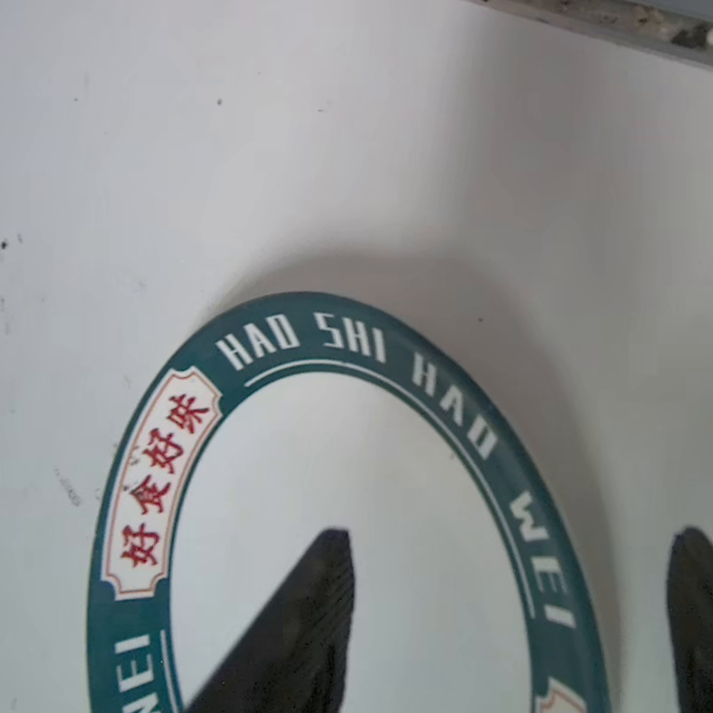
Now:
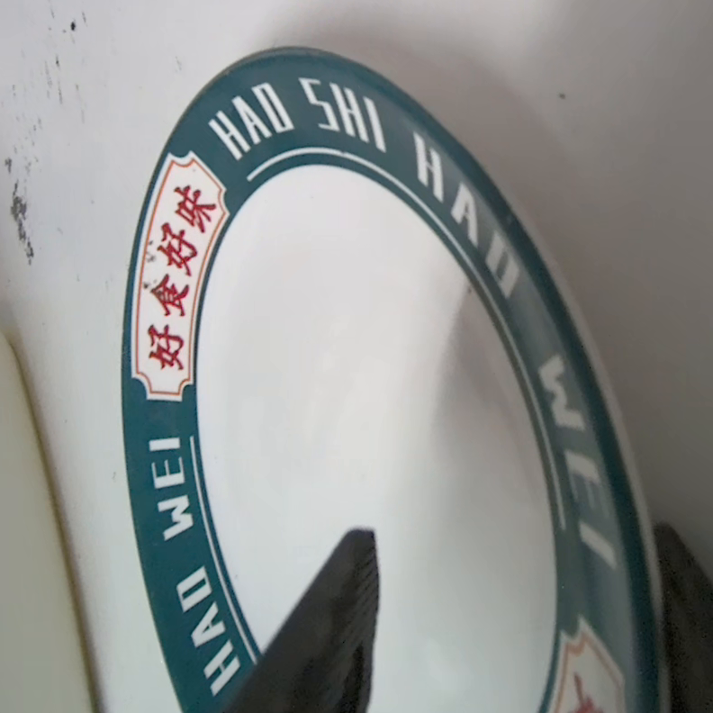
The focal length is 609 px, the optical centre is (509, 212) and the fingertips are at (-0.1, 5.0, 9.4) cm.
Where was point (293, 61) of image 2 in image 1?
[309, 300]
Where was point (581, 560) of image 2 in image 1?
[549, 634]
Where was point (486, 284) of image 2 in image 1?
[467, 450]
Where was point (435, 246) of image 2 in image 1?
[423, 427]
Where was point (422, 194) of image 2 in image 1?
[415, 392]
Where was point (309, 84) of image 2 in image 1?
[322, 316]
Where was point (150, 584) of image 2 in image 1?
out of view
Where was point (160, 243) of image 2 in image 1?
[146, 447]
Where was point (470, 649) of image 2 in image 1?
out of view
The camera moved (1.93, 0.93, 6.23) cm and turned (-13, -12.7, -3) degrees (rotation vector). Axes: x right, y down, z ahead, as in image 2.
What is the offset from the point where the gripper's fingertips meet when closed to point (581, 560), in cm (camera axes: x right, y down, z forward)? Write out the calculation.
Match in image 1: (549, 634)
Lens distortion: small, but non-square pixels can throw off triangulation
Estimated depth: about 9.0 cm
Right of the camera: about 1.0 cm
Down from the camera: about 4.8 cm
Offset = (right, down, depth) - fingertips = (1.0, 4.8, 9.0) - (-0.1, 5.0, 9.4) = (1.1, -0.2, -0.4) cm
If I closed now, would that point be between the fingertips? yes
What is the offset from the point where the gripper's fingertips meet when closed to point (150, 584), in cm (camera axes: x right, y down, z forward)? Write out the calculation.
Match in image 1: out of view, so can't triangulate
Estimated depth: about 18.0 cm
Right of the camera: about -10.7 cm
Down from the camera: about 10.4 cm
Offset = (right, down, depth) - fingertips = (-10.7, 10.4, 18.0) - (-0.1, 5.0, 9.4) = (-10.6, 5.4, 8.6) cm
If I closed now, would that point be between the fingertips? no
